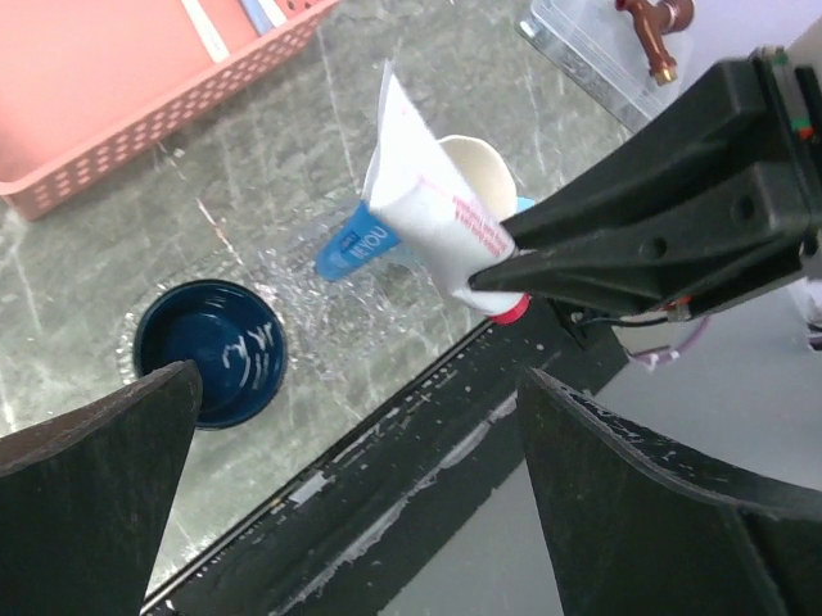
To line up with the gripper, the glossy dark blue mug at x=208, y=324 must be moved to the right in this image.
In the image, the blue toothpaste tube at x=366, y=238 is, relative to the glossy dark blue mug at x=208, y=324, on the right.
